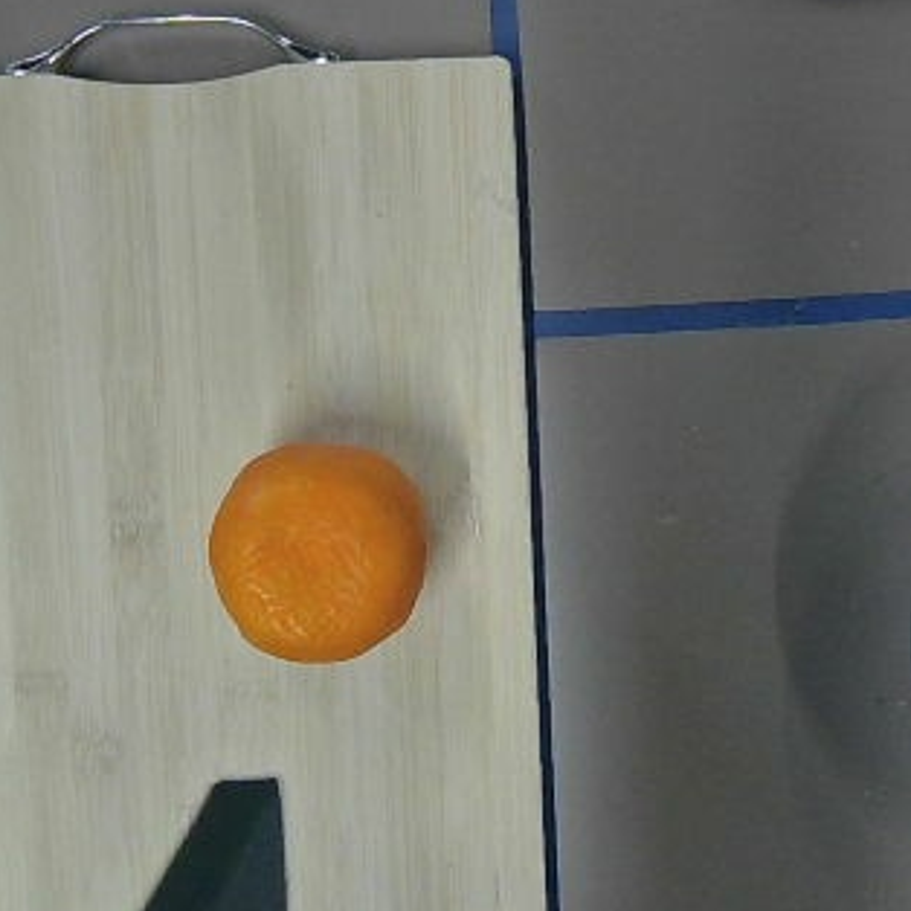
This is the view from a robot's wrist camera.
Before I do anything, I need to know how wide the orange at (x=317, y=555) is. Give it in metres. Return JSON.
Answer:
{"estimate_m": 0.069}
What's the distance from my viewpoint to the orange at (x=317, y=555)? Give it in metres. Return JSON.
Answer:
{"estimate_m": 0.422}
